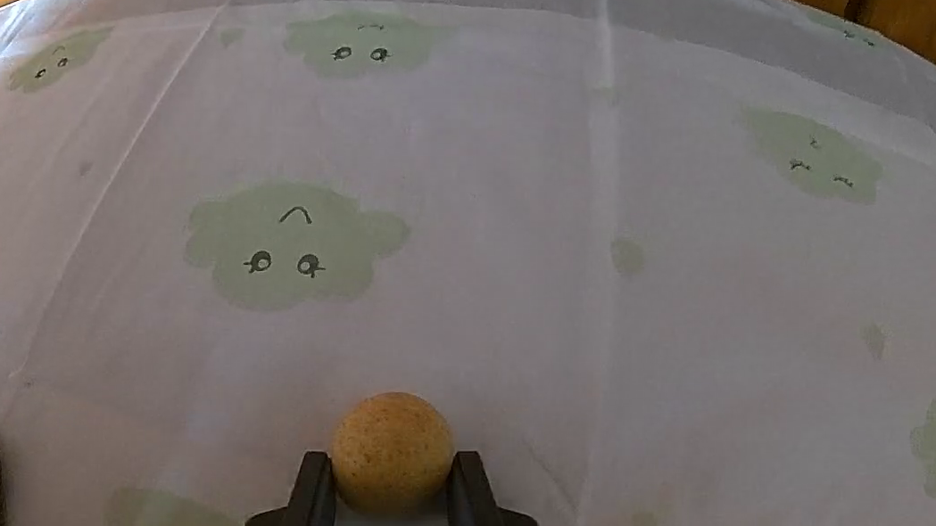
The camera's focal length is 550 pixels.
width (the small yellow fruit at (393, 449)) ... 1.0 inches
